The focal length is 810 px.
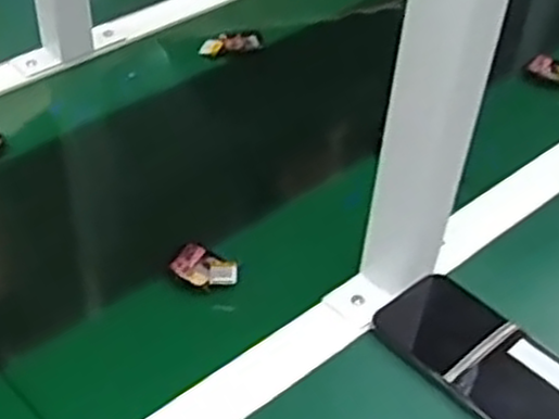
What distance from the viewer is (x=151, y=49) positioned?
0.823 metres

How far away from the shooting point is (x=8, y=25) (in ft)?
3.647

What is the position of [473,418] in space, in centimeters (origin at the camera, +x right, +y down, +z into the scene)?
(12.2, 13.4, 51.5)

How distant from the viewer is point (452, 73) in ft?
1.586

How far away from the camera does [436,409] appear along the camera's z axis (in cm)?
51.8

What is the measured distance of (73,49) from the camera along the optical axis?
802 millimetres

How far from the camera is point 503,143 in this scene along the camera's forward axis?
2.859 ft

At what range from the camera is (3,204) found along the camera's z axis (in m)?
1.130

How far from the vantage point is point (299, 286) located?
23.72 inches

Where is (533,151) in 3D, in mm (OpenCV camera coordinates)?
(252, -55, 854)

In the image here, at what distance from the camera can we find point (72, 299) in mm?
1181
